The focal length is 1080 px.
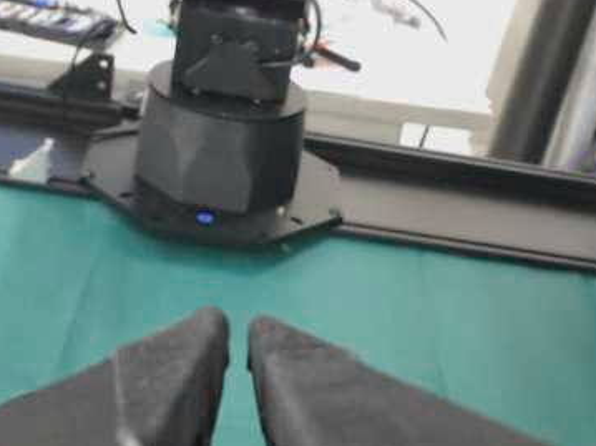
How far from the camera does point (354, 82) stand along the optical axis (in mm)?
1339

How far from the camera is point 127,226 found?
31.80 inches

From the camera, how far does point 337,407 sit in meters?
0.106

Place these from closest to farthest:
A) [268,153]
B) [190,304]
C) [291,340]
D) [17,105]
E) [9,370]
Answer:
[291,340] → [9,370] → [190,304] → [268,153] → [17,105]

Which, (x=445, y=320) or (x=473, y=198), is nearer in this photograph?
(x=445, y=320)

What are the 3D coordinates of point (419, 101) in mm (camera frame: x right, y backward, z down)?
(146, -1320, -146)

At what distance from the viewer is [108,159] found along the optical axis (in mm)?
854

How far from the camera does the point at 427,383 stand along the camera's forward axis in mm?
693

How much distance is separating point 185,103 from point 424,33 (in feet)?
2.765

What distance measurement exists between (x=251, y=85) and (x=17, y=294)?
23.3cm

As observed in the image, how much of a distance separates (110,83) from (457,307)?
0.380m

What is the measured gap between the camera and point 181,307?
2.358 feet

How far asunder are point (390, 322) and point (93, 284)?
0.679 ft

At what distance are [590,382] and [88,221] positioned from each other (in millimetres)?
377

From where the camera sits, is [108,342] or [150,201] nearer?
[108,342]

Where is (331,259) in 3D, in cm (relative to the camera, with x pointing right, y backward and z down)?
(2.5, -82.3, 2.8)

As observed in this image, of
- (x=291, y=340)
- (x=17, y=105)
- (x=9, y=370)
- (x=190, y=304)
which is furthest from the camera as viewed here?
(x=17, y=105)

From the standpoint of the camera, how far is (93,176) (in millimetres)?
826

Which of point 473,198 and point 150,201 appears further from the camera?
point 473,198

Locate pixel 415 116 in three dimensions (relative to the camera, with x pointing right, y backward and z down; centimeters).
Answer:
(14.2, -132.0, -12.8)

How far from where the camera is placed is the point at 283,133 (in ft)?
2.645

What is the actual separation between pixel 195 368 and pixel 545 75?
259.0cm

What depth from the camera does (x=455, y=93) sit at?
1369mm
